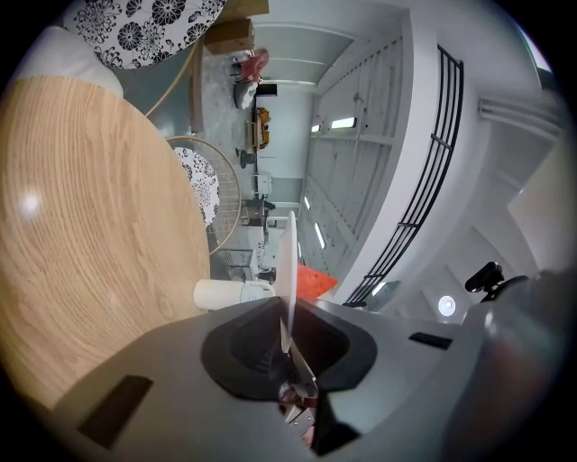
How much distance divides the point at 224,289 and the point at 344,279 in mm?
2690

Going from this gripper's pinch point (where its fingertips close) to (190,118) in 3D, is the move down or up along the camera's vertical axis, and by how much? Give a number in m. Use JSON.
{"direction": "up", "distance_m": 1.369}

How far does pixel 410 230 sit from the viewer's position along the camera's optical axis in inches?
80.21

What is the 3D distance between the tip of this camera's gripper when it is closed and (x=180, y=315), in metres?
0.299

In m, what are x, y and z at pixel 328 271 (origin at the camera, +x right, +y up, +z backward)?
(1.244, -1.186, -3.788)

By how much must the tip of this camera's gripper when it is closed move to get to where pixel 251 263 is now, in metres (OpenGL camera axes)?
(-0.646, -0.560, -2.308)

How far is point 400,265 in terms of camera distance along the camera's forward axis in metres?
2.852

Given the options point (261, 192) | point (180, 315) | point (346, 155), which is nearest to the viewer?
point (180, 315)

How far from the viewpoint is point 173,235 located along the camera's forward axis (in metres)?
0.236

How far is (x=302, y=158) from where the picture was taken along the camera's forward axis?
5.679 metres

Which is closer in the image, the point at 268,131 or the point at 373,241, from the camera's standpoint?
the point at 373,241

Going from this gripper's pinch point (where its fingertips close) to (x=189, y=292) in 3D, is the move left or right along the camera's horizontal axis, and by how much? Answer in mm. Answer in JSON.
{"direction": "left", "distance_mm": 241}

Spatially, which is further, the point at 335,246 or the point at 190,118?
the point at 335,246

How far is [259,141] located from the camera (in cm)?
457.0

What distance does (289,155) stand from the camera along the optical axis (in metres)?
5.616

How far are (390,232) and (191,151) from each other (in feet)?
8.270

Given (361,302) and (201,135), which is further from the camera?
(361,302)

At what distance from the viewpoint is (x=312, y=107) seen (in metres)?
4.340

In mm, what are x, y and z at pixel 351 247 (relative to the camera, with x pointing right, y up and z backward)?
(1284, -338, -2523)

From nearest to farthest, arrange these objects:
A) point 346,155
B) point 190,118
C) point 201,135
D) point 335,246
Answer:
point 190,118, point 201,135, point 346,155, point 335,246

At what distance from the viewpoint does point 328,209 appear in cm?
371.2

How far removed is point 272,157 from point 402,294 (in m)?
7.286

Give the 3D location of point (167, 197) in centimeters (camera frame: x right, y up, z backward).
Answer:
(-23.3, 6.6, -21.4)

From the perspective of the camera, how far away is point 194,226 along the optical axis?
31.1 centimetres

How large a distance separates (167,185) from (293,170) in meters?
6.429

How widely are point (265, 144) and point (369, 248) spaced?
5.619 meters

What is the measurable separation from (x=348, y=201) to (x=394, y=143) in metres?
1.714
